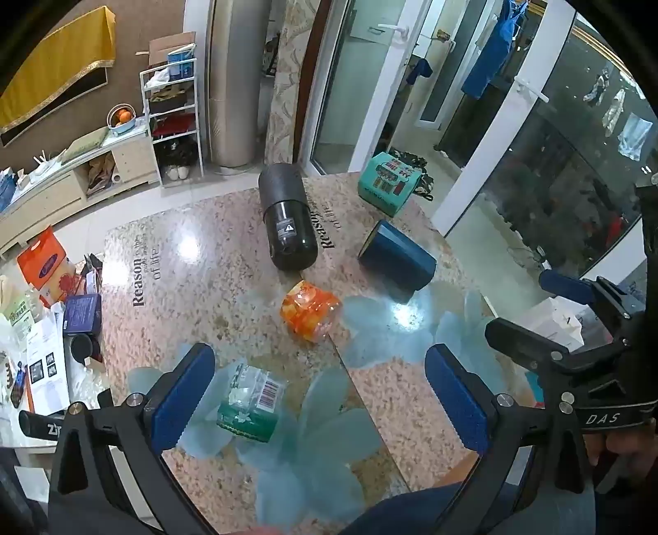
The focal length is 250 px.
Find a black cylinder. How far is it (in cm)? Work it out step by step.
Pixel: (286, 214)
Edges: (263, 221), (309, 212)
Size in the image = sqrt((309 - 263)^2 + (221 - 212)^2) = 47 px
True size: about 7.0 cm
Depth = focal length * true size / size in the image = 250 * 7.0 / 47 = 37.2 cm
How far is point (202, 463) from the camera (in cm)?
21.7
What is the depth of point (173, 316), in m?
0.308
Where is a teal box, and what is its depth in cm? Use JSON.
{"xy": [387, 182], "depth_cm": 43.7}
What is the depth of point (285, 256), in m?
0.337
